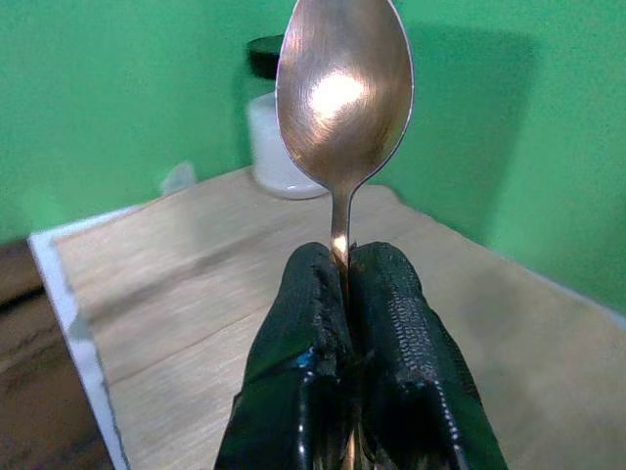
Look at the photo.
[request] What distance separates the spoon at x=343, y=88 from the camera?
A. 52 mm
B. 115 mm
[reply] B
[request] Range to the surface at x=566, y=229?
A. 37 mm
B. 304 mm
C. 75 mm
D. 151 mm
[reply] B
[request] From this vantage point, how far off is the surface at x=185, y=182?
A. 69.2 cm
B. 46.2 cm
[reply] B
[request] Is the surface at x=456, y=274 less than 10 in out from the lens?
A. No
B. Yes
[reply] A
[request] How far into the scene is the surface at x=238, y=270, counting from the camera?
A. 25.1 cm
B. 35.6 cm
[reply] B
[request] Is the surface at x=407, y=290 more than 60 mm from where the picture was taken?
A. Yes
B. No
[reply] A
